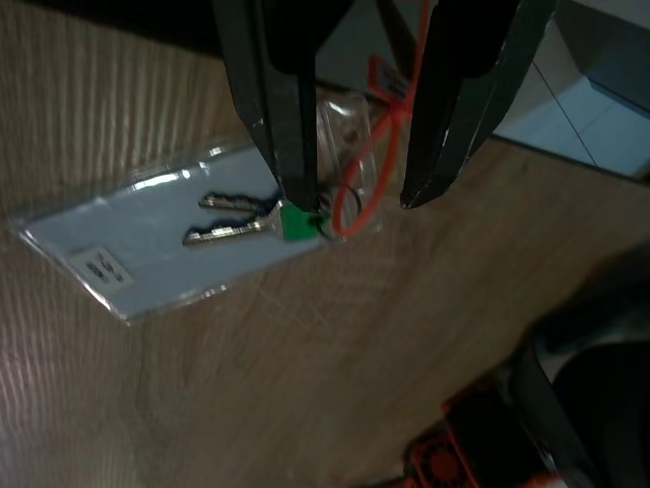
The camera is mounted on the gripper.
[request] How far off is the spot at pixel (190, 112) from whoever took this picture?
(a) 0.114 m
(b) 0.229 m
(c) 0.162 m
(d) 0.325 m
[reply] a
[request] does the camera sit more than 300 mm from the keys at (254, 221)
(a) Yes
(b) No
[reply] b
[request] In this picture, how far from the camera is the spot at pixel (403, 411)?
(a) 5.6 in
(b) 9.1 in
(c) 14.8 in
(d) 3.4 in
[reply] c
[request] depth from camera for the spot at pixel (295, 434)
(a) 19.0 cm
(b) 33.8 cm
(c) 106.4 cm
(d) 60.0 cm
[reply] b
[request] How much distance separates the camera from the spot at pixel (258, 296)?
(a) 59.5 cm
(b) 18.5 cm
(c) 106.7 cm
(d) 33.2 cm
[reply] b
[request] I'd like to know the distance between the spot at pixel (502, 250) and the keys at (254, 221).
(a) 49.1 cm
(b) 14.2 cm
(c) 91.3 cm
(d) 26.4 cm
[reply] b
